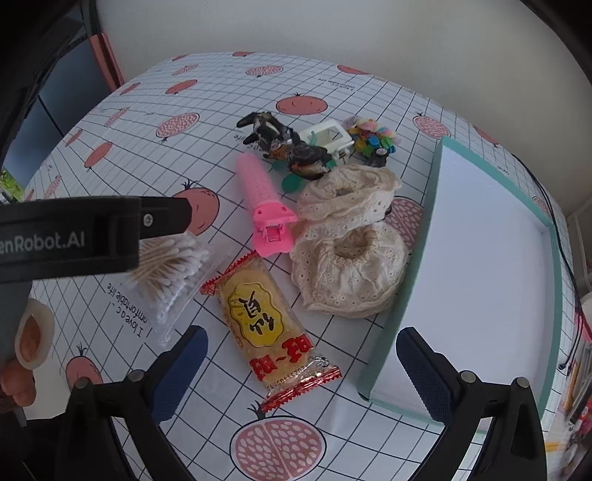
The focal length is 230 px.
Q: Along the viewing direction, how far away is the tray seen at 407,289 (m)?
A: 0.144 m, roughly.
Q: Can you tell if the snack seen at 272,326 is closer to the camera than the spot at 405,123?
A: yes
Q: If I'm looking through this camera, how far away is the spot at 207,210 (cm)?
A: 19.4 cm, roughly.
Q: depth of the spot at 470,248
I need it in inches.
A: Around 7.0 in.
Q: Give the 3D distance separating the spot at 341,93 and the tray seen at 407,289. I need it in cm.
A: I get 31.7 cm.
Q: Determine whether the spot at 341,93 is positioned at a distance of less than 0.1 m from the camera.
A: no
